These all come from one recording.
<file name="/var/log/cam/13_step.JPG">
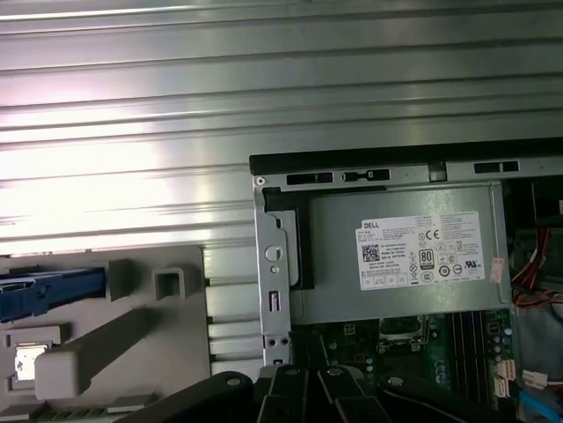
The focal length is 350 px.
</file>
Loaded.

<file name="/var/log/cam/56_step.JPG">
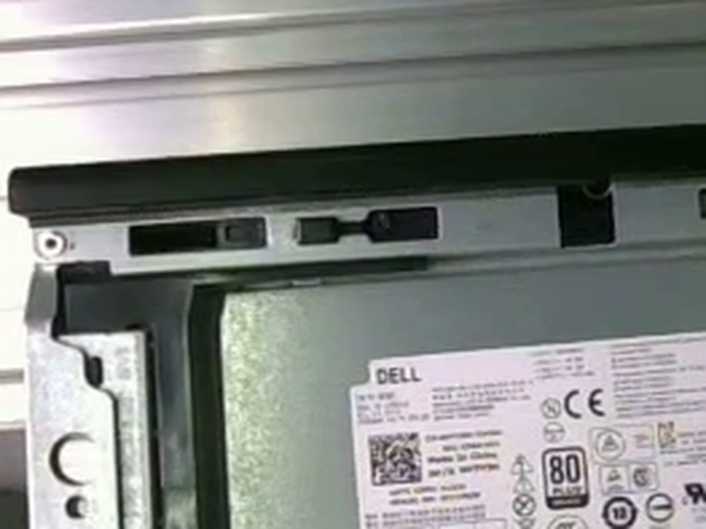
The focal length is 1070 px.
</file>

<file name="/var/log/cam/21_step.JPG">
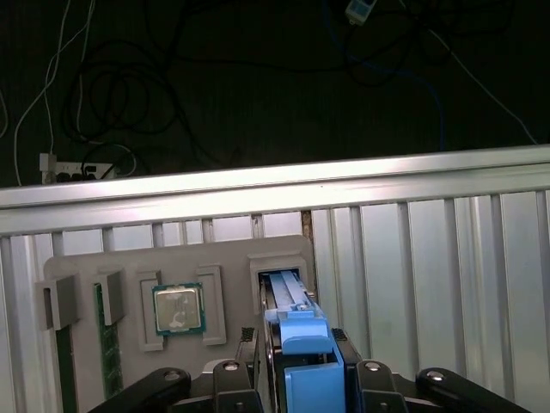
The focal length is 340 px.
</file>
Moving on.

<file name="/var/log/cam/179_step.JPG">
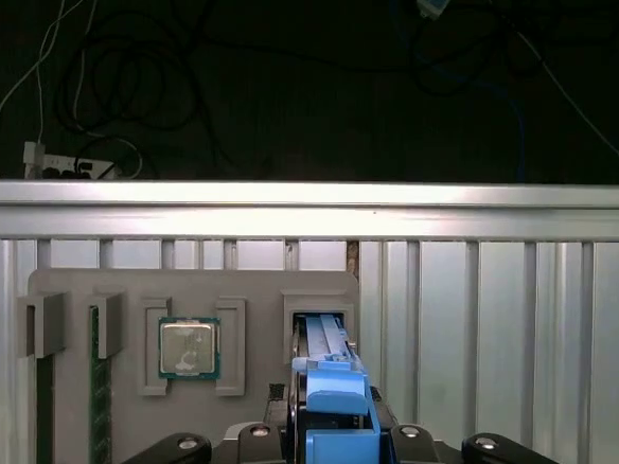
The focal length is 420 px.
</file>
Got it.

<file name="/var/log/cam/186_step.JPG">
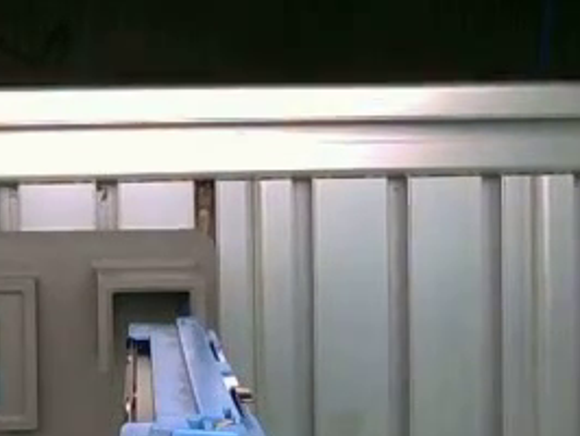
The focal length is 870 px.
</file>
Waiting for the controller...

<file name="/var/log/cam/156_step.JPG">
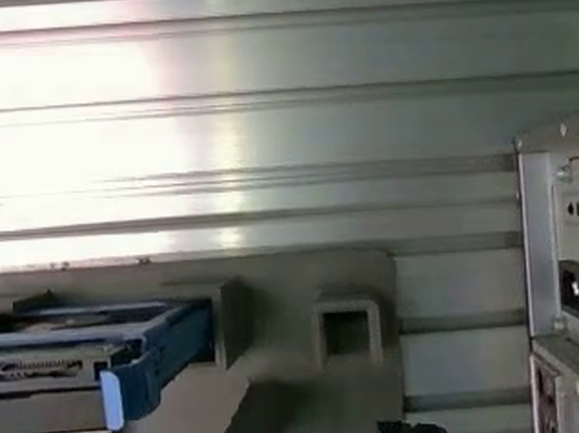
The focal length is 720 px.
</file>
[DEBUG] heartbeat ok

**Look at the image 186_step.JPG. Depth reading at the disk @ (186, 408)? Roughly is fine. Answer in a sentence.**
I'd say 0.18 metres.

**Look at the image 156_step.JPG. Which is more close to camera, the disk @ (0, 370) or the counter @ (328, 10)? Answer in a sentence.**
The disk is in front.

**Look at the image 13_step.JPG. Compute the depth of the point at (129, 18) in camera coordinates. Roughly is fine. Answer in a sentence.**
The camera is 0.38 metres from the point at (129, 18).

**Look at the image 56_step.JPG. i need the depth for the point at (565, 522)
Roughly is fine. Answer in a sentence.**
It's roughly 0.21 metres from the lens.

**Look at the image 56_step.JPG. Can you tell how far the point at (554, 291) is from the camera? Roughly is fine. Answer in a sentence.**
The point at (554, 291) sits about 0.21 metres away.

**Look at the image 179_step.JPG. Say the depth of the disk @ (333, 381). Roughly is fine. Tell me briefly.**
0.13 metres.

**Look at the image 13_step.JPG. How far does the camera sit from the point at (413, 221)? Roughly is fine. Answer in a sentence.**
It's 0.21 metres away.

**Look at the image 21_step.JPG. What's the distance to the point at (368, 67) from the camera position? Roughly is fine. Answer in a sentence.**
I'd estimate 1.11 metres.

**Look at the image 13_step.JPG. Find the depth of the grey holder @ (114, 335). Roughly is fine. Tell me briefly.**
Depth: 0.29 metres.

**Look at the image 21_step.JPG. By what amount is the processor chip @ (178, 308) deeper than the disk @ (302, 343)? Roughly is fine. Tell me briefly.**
0.13 metres farther.

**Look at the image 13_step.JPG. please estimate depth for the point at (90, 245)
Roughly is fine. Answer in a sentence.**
I'd say 0.37 metres.

